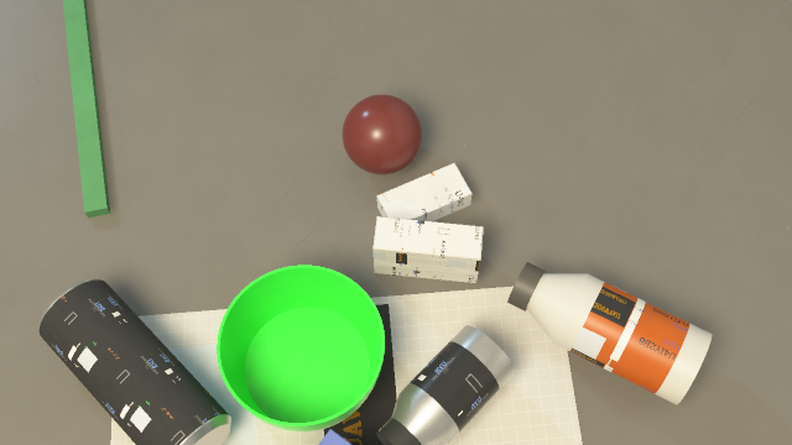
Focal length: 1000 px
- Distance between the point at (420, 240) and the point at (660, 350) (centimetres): 16.6 centimeters
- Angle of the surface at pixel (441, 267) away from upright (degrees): 0 degrees
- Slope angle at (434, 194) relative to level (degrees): 0 degrees
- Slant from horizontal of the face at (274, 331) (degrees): 0 degrees
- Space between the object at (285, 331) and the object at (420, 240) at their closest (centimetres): 3.0 centimeters
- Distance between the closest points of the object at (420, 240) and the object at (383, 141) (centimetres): 4.3 centimeters
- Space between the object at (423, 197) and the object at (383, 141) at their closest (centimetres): 1.0 centimeters
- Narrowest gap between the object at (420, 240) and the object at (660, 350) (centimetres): 2.6 centimeters
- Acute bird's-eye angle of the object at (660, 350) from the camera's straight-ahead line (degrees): 61 degrees
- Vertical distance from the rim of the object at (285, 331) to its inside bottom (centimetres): 5.0 centimeters
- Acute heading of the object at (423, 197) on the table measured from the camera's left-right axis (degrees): 25 degrees
